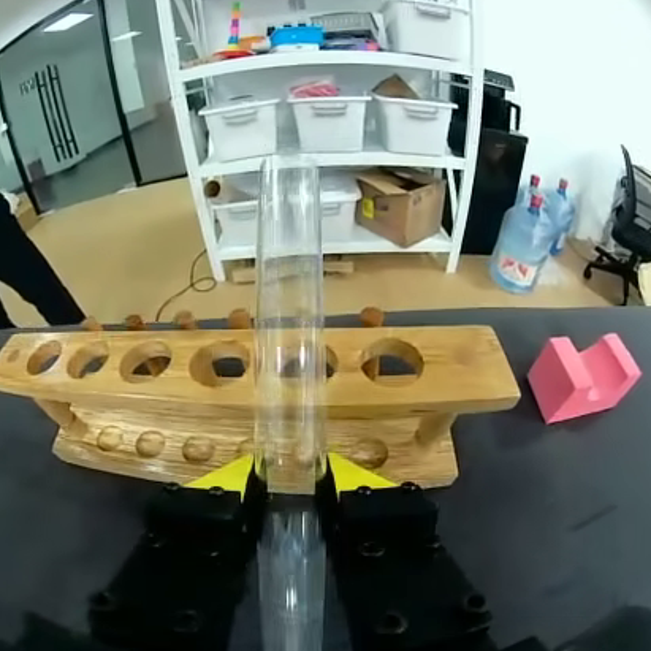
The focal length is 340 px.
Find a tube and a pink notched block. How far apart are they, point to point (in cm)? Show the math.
Tube: at (289, 366), depth ≈ 9.4 cm
Pink notched block: at (574, 382), depth ≈ 14.6 cm
Difference across the image ≈ 16.4 cm
Depth difference = 14.6 − 9.4 = 5.2 cm
Total distance = √(difference across the image² + depth difference²) = √(16.4² + 5.2²) = 17.2 cm
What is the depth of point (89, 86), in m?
2.031
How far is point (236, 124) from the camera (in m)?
1.042
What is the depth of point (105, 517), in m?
0.148
